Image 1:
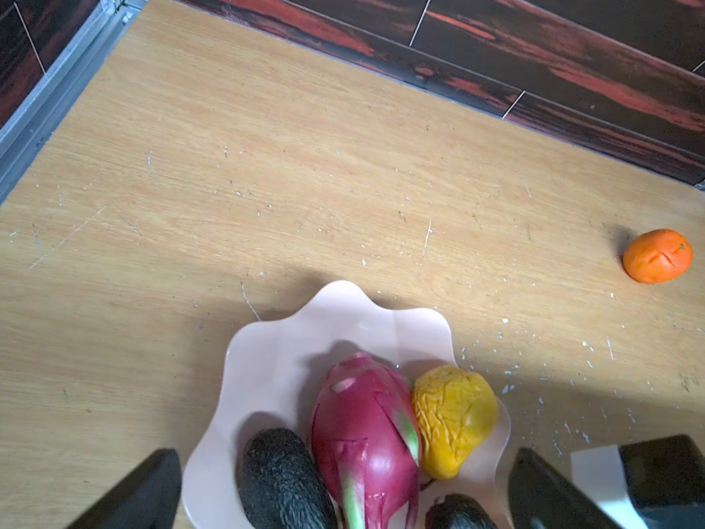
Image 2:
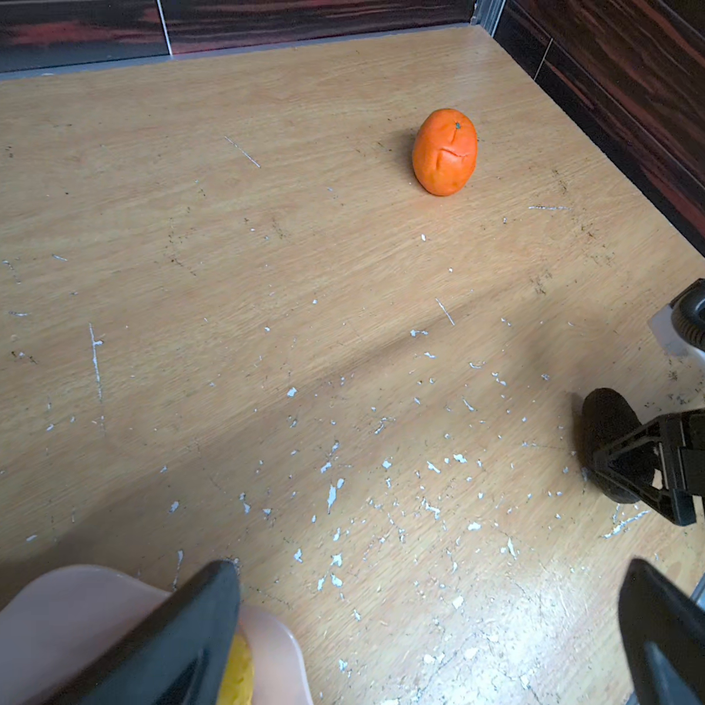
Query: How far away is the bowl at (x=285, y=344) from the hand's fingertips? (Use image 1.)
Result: 19.7 cm
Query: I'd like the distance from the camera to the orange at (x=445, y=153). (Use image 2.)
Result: 40.1 cm
